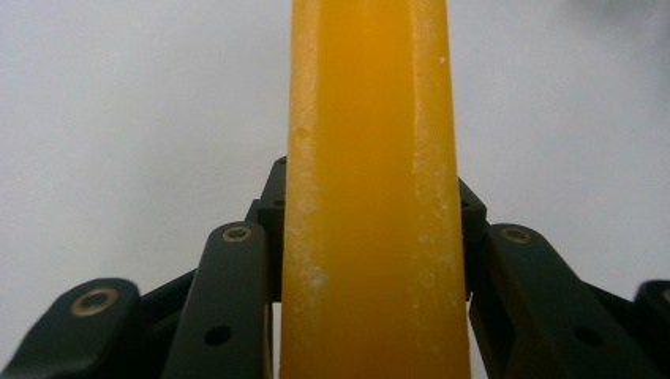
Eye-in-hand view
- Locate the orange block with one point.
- (372, 190)
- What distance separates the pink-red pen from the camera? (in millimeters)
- This image doesn't seem to have a pink-red pen in it.
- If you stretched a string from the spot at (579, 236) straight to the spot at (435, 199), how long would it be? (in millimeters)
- In the real scene, the spot at (579, 236) and the spot at (435, 199) are separated by 135 mm, point to point.
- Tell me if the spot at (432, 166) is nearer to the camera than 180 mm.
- yep
